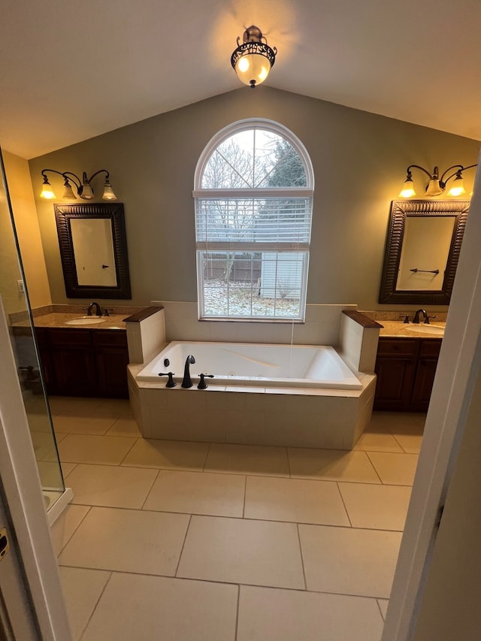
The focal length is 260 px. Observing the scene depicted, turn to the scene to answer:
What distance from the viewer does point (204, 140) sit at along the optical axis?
8.30 ft

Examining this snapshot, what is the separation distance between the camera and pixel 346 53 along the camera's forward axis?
69.6 inches

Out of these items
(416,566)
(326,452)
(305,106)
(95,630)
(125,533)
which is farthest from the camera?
(305,106)

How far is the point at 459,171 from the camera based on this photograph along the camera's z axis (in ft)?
7.38

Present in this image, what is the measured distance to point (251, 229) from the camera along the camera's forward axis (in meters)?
2.74

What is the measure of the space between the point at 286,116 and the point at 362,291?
6.07 feet

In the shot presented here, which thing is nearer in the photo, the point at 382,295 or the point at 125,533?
the point at 125,533

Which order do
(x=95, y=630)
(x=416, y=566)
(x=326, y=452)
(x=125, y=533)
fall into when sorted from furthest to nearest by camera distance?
(x=326, y=452)
(x=125, y=533)
(x=95, y=630)
(x=416, y=566)

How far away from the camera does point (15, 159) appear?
254cm

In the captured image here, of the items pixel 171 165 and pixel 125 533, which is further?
pixel 171 165

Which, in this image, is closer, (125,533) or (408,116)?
(125,533)

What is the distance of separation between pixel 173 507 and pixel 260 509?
0.51m

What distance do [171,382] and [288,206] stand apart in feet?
6.72

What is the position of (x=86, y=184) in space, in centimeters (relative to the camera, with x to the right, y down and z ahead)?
(-156, -137, 262)

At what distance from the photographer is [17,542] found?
1.75ft

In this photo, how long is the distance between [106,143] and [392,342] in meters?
3.36

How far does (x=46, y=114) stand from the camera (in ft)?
6.95

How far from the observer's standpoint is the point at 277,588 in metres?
1.17

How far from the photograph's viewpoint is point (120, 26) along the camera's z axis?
1.53m

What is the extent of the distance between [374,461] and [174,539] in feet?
4.75

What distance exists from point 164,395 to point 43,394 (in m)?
0.77

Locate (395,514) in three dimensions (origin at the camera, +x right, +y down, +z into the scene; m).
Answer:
(0.91, 1.14, 1.52)

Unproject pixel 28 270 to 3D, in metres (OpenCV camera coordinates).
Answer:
(-2.18, -0.51, 2.67)
